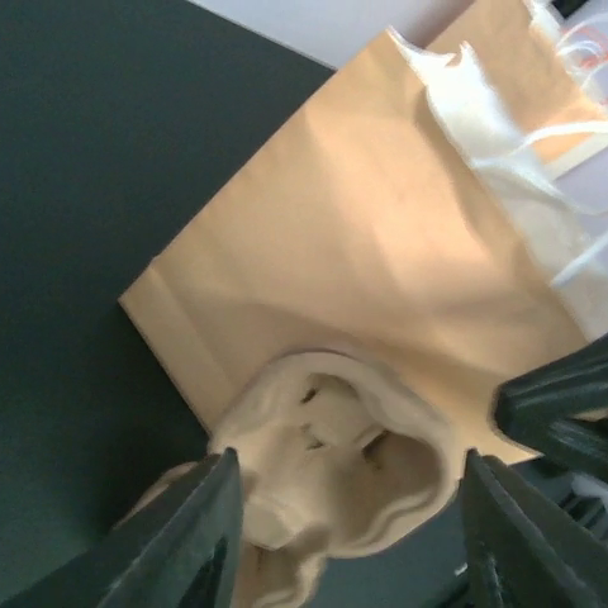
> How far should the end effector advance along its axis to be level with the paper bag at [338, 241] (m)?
0.151
